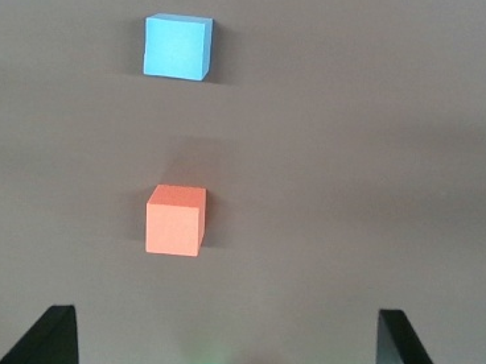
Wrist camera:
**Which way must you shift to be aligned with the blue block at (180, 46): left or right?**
Left

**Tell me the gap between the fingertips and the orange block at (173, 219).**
0.432 metres

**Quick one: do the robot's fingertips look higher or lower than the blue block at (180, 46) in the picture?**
Lower

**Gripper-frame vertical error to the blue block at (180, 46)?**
0.106 metres up

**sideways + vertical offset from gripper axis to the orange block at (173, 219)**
0.091 metres left and 0.086 metres down

